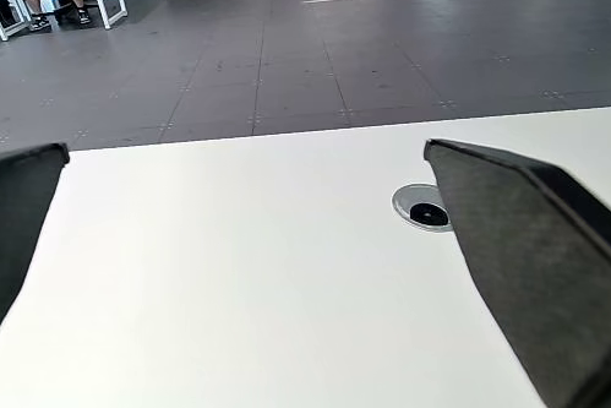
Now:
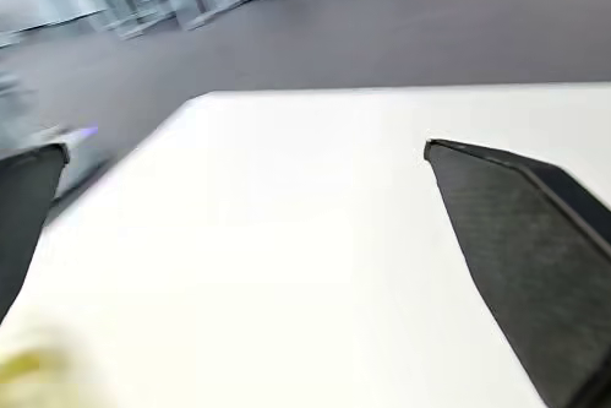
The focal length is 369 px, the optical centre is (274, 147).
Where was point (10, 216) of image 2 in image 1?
on the gripper
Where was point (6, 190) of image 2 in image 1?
on the gripper
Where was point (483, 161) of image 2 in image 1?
on the gripper
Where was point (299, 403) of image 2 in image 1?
out of view
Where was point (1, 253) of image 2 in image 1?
on the gripper
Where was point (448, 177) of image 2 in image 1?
on the gripper
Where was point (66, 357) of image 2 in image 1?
out of view
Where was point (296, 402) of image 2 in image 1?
out of view
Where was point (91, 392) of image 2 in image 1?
out of view
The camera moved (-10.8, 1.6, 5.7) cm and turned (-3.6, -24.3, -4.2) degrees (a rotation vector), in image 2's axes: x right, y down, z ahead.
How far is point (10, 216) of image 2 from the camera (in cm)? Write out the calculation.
In image 1: it moves with the camera, so can't triangulate
Depth ≈ 7.7 cm
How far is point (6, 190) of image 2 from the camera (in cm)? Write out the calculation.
In image 1: it moves with the camera, so can't triangulate
Depth ≈ 7.5 cm
